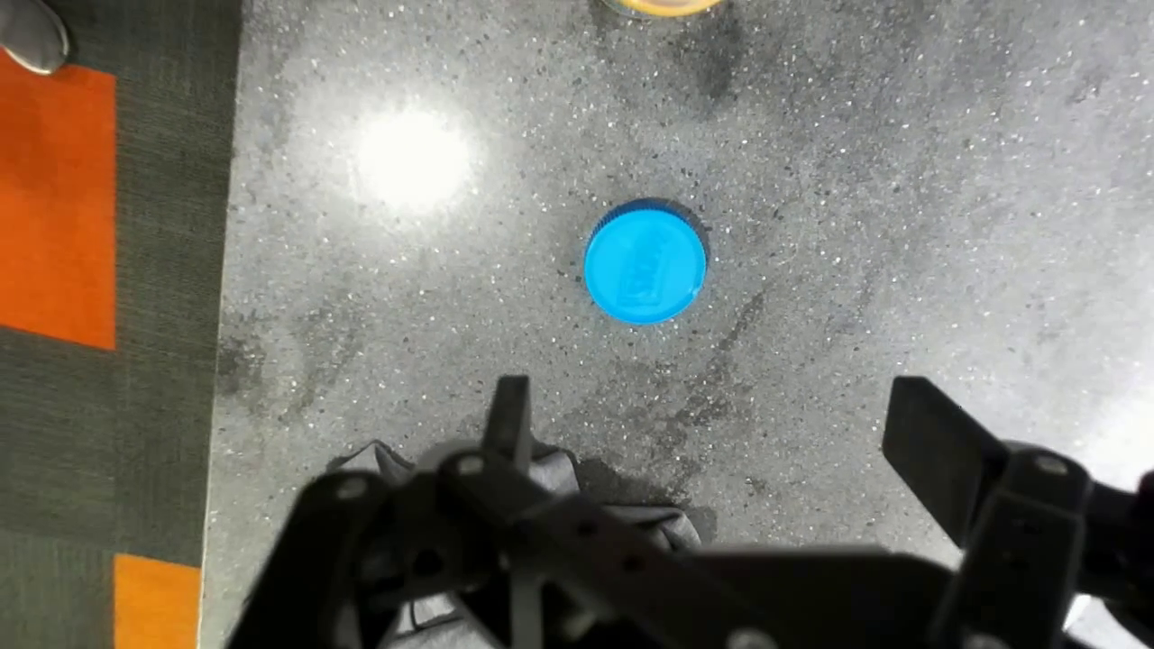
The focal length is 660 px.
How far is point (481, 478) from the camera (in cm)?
11.1
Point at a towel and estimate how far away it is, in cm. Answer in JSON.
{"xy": [554, 472], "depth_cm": 45.4}
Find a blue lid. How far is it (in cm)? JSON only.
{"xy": [645, 266], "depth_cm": 38.9}
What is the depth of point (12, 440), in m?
1.538
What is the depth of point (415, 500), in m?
0.113
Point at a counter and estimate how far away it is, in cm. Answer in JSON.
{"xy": [838, 234], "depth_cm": 40.0}
